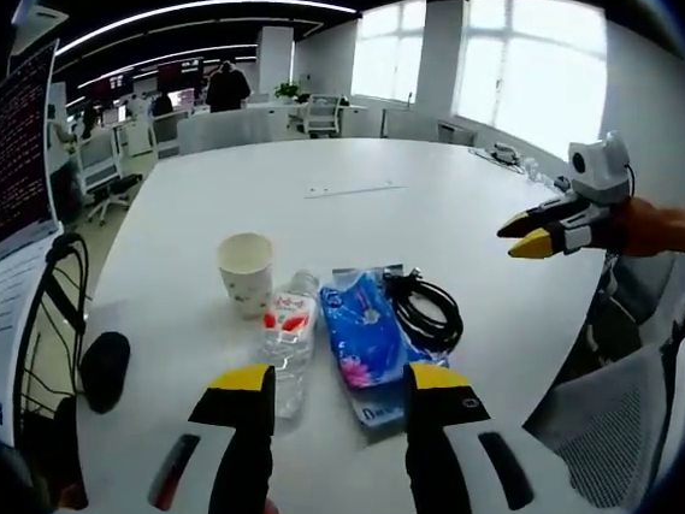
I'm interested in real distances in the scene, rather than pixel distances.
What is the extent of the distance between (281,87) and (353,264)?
365.0cm

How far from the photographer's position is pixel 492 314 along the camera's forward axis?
1.041 ft

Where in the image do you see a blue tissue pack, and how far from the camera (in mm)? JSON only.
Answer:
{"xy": [360, 334], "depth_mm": 248}

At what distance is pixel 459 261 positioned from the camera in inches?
16.29

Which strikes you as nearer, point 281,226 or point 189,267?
point 189,267

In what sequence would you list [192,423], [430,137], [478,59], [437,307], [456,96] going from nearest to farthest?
[192,423] → [437,307] → [430,137] → [478,59] → [456,96]

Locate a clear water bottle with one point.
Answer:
[288,340]

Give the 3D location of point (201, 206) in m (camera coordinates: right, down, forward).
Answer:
(-0.310, -0.111, 0.492)

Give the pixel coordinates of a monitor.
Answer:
(7, 161)

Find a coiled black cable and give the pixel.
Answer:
[431, 311]

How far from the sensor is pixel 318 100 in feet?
9.585

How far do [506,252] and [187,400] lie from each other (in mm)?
588

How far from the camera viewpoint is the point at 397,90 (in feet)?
10.196

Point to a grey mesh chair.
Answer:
(621, 438)

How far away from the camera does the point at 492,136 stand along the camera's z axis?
6.963 ft

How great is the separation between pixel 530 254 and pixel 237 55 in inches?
258.14

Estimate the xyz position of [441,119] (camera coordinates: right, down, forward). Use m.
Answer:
(1.203, -1.662, 2.598)

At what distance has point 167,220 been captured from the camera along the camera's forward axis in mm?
439

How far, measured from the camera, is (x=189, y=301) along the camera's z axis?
28.8 cm

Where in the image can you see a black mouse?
[104, 368]

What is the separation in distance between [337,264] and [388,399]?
0.713 feet

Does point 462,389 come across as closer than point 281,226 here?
Yes

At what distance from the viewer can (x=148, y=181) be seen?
0.618 metres
